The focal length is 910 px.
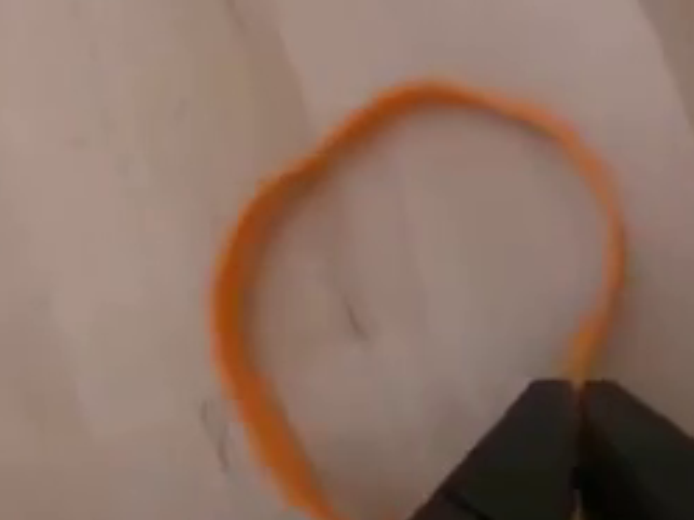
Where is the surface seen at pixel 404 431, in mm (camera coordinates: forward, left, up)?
(112, -7, -21)

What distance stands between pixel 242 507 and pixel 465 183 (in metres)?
0.050

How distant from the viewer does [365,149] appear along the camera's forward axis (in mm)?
116

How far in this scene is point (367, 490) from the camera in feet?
0.372

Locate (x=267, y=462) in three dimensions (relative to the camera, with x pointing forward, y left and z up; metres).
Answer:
(0.119, 0.010, -0.026)

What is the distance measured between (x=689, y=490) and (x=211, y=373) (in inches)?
2.69

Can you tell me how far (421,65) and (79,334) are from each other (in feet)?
0.193

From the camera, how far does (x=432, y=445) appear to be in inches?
4.35

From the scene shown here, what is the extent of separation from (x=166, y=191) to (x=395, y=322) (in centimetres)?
3.7

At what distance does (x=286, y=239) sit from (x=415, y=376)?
24 mm

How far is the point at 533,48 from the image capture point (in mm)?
108

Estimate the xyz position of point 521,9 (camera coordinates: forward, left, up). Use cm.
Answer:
(10.9, -2.2, 3.1)

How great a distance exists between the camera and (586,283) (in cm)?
10.4

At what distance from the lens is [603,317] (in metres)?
0.102

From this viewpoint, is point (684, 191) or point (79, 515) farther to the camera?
point (79, 515)

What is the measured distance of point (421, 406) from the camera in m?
0.111

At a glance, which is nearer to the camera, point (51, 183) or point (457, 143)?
point (457, 143)

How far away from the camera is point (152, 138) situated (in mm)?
128

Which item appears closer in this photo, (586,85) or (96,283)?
(586,85)

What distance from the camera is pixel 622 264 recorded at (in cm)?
10.3
